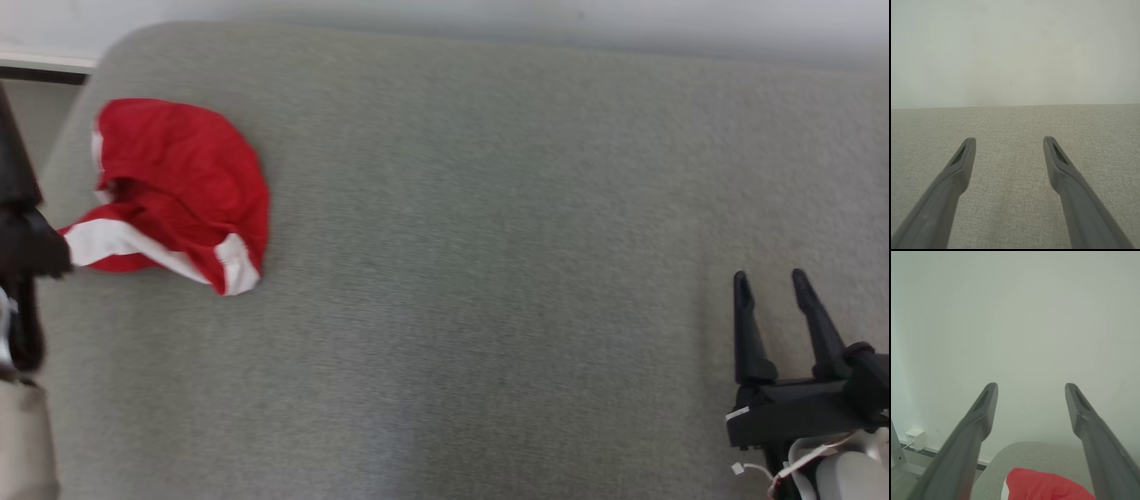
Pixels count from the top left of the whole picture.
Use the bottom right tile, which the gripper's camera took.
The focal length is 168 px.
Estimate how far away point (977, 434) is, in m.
0.077
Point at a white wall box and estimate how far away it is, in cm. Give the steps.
Location: (915, 439)
Edge pixels: (915, 428), (917, 451)
Span in pixels = √((917 − 915)² + (451 − 428)²) = 23 px
Actual span ≈ 11.6 cm
Distance from the camera = focal length × actual span ÷ span in pixels = 168 × 11.6 ÷ 23 = 84.7 cm
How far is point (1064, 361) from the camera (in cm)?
53.4
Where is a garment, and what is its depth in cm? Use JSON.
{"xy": [1046, 487], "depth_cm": 27.0}
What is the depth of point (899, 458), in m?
0.790
